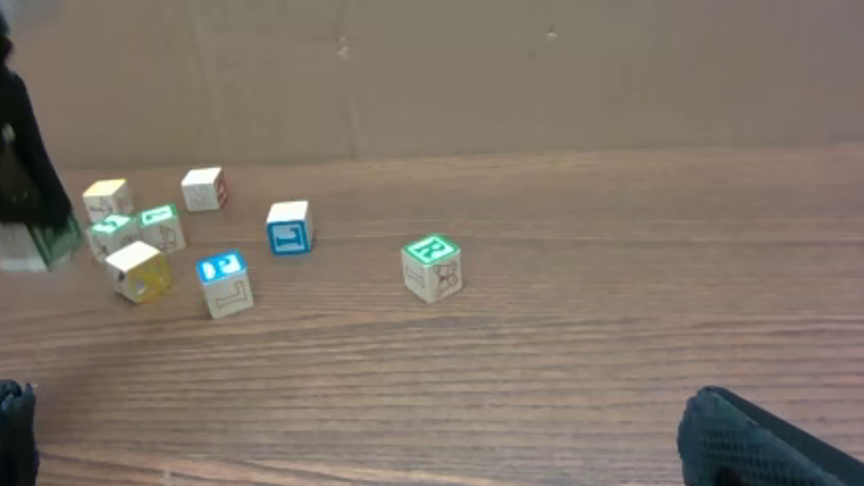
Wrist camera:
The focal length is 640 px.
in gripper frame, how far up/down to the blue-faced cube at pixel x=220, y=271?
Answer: Down by 163 millimeters.
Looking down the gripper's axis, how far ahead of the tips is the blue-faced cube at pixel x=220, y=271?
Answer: 297 millimeters.
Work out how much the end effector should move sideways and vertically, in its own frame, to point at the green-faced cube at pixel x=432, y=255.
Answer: Right by 34 millimeters, then down by 145 millimeters.
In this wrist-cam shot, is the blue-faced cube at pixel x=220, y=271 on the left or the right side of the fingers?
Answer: Left.
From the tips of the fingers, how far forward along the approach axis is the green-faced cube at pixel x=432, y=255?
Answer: 288 millimeters.
